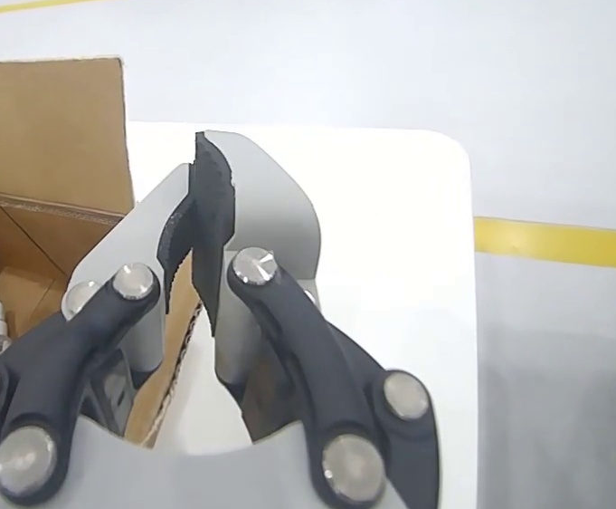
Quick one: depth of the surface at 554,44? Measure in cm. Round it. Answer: 150 cm
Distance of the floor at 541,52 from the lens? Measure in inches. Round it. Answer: 59 in
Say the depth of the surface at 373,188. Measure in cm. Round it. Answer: 50 cm
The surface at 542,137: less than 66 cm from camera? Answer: No
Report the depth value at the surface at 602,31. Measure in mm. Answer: 1515 mm
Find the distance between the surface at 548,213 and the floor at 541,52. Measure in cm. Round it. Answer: 66 cm
